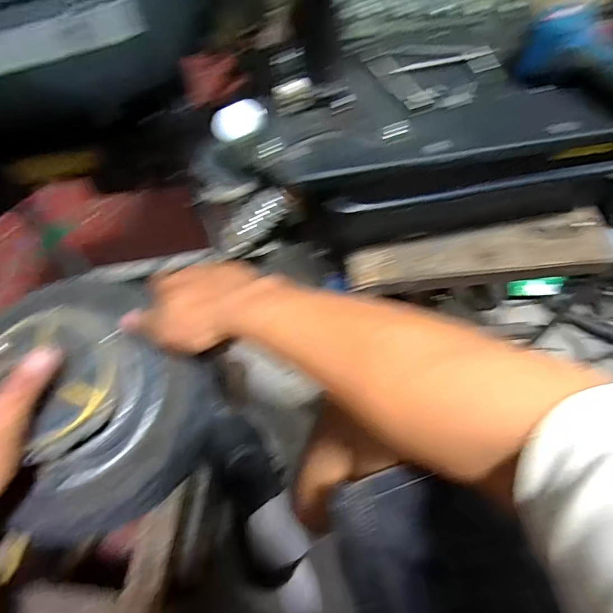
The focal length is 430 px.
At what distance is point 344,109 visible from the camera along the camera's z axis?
439 millimetres

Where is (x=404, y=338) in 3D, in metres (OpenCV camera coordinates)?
(0.059, 0.019, 0.262)

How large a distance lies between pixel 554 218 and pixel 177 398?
0.53 meters

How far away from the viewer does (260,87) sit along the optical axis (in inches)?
19.00

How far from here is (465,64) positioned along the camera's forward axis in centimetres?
48.5

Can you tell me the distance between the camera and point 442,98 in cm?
45.8

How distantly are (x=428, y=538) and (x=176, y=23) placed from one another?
43.7cm

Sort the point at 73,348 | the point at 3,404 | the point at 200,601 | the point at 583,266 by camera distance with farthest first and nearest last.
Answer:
1. the point at 200,601
2. the point at 583,266
3. the point at 73,348
4. the point at 3,404

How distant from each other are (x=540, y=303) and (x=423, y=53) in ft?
2.09

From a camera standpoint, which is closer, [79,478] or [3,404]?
[3,404]

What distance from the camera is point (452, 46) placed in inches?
20.15

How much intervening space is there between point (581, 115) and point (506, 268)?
18.5 centimetres

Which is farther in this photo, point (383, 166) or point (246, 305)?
point (383, 166)

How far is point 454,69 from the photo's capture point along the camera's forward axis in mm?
479

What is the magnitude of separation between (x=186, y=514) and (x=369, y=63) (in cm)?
68.1

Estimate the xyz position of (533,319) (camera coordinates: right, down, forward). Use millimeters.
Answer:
(487, 28, 930)

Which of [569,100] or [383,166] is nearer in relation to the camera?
[383,166]

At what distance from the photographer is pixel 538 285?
923mm

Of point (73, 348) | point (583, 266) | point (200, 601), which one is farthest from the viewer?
point (200, 601)

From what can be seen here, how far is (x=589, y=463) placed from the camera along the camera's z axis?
183 mm

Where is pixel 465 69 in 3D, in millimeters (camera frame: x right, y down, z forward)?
(175, -261, 477)

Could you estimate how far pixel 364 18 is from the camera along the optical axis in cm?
64.2

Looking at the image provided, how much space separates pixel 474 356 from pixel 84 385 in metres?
0.30
